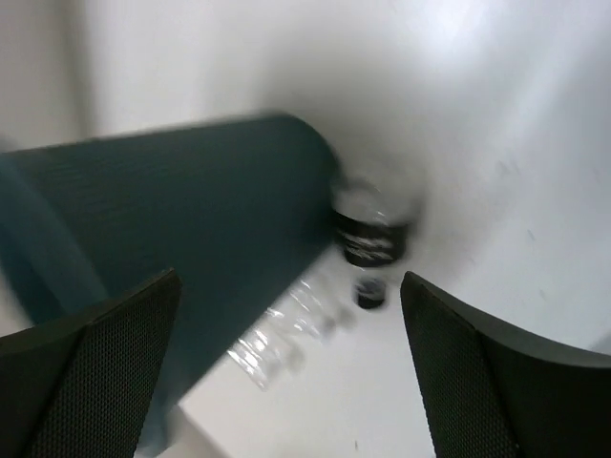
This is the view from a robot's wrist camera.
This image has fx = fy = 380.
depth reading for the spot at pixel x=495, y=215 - 27 cm
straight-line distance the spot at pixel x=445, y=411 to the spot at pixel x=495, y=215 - 20 cm
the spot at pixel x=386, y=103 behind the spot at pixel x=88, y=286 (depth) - 10 cm
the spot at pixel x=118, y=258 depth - 19 cm
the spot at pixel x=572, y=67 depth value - 21 cm
